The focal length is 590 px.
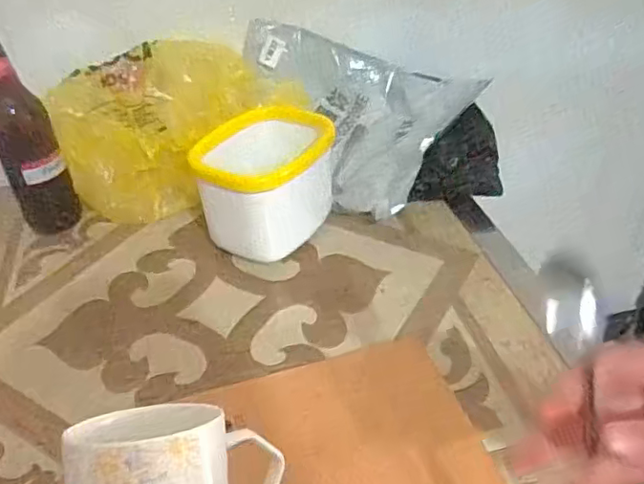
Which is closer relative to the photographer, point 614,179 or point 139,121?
point 139,121

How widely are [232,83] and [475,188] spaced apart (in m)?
0.336

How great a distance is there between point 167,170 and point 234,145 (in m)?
0.132

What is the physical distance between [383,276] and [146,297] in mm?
254

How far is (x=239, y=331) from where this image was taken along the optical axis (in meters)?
0.594

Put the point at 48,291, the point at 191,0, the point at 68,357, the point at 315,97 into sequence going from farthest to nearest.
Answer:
the point at 191,0, the point at 315,97, the point at 48,291, the point at 68,357

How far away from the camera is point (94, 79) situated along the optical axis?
29.94 inches

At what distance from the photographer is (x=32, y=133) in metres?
0.672

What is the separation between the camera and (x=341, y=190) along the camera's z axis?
2.535 ft

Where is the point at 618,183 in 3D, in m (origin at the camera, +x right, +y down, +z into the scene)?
(0.649, -0.128, 1.301)

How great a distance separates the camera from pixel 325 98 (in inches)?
33.43

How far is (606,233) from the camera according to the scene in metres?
1.392

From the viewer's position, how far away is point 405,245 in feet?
2.267

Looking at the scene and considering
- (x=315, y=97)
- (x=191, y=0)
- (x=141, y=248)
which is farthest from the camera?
(x=191, y=0)

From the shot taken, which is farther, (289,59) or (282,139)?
(289,59)

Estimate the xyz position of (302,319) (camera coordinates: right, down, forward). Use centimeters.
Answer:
(-1.9, 7.7, 58.9)

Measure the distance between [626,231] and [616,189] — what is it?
10.5cm

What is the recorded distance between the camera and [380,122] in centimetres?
83.7

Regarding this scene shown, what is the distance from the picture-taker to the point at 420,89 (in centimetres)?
85.1

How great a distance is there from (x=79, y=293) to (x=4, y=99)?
23.0 centimetres

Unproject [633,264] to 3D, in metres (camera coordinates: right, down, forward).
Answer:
(0.689, 0.050, 1.315)

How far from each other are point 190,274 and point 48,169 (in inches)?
8.35

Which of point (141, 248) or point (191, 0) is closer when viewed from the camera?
point (141, 248)
